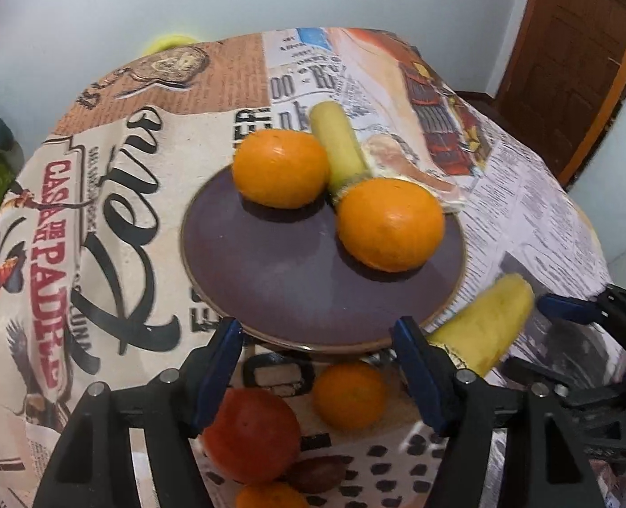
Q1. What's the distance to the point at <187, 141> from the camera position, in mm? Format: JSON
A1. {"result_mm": 249}

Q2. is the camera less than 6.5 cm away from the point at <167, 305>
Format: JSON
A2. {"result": false}

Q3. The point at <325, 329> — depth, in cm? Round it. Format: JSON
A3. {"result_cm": 13}

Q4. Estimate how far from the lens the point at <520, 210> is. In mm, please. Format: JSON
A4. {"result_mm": 212}

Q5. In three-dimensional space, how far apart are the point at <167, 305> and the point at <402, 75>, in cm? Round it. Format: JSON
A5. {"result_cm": 39}

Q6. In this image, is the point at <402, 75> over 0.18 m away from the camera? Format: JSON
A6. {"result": true}

